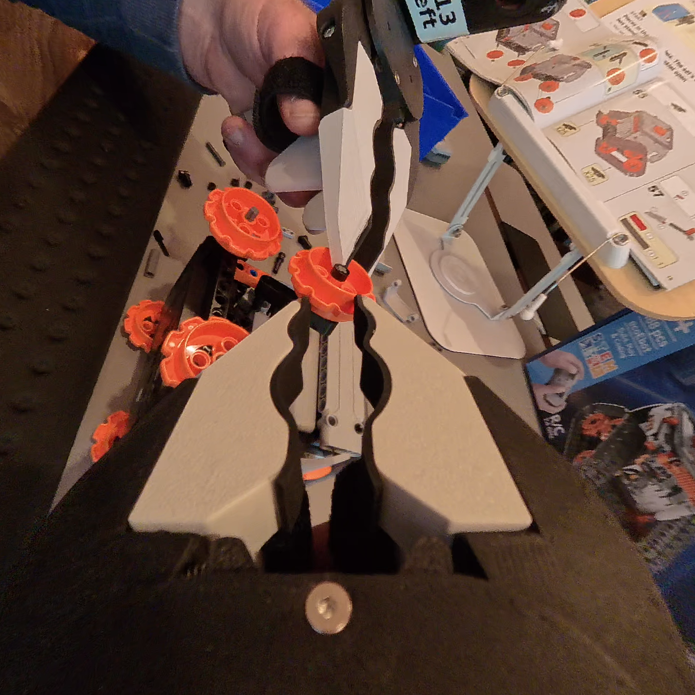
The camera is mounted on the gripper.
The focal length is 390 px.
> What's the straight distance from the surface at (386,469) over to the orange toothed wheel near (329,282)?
Around 8.9 centimeters.
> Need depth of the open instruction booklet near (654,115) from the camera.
Around 35.6 centimeters.
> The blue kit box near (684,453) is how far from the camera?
Around 32.7 centimeters.
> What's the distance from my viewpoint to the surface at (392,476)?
Around 7.2 centimeters.
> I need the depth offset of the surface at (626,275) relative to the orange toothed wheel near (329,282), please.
Around 18.4 centimeters.
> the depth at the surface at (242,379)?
Around 9.2 centimeters.
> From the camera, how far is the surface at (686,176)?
Around 33.6 centimeters.
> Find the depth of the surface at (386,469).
Around 7.3 centimeters.
